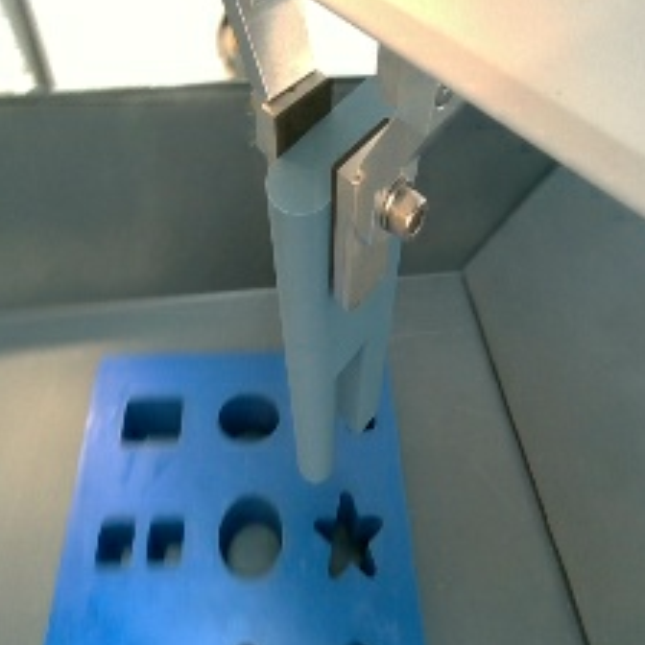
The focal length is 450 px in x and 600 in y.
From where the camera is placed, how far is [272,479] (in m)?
0.312

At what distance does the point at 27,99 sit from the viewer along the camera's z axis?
332 mm

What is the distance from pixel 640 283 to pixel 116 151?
423 millimetres

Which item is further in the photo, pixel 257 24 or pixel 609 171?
pixel 257 24

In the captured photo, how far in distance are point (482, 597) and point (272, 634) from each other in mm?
165

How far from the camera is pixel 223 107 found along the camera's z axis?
0.362 meters

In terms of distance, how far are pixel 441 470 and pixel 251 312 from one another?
20.6 centimetres

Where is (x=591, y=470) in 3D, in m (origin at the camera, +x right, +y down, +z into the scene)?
(0.205, 0.085, 0.346)

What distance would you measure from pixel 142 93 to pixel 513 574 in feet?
1.318

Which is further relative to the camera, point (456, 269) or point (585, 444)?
point (456, 269)

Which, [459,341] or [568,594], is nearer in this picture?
[568,594]

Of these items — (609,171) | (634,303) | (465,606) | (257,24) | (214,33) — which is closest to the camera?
(609,171)

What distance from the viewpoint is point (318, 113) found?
0.135 meters

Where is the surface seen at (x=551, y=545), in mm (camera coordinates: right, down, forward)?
(181, 133, 357)

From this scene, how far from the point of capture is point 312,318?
15.4cm

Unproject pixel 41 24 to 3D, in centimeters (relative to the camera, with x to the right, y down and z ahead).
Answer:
(-23.2, -18.5, 36.4)

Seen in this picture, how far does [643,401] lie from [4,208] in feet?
1.701

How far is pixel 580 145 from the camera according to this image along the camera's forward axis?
0.223 feet

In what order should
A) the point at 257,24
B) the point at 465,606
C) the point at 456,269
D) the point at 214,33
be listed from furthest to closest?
the point at 456,269 → the point at 214,33 → the point at 465,606 → the point at 257,24

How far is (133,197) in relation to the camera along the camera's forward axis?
1.263 feet

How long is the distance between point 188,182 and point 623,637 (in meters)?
0.416

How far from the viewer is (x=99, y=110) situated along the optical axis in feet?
1.135

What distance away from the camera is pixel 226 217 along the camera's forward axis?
1.343 ft
